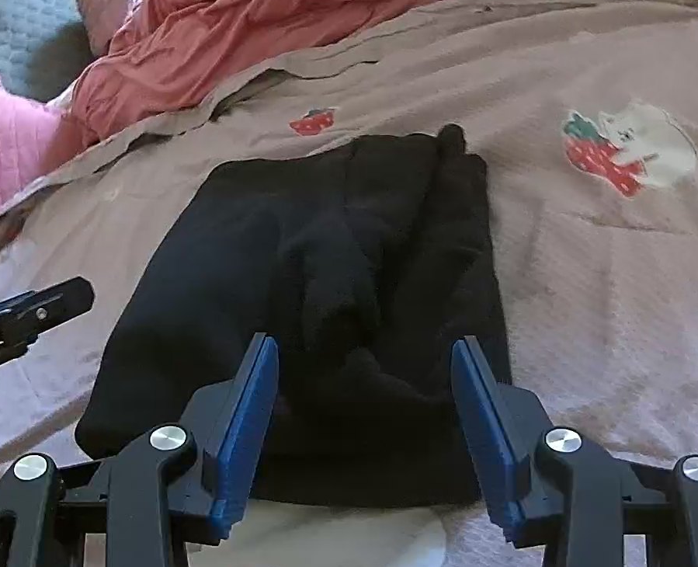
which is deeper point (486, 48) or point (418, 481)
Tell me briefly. Point (486, 48), I'd say.
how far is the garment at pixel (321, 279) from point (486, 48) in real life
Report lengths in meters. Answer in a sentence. That's roughly 0.355 m.
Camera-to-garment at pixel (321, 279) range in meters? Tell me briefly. Maybe 0.192 m.
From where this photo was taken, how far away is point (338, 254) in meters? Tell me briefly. Depth: 0.203 m.
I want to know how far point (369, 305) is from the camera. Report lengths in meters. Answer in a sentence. Point (369, 305) sits about 0.187 m away.
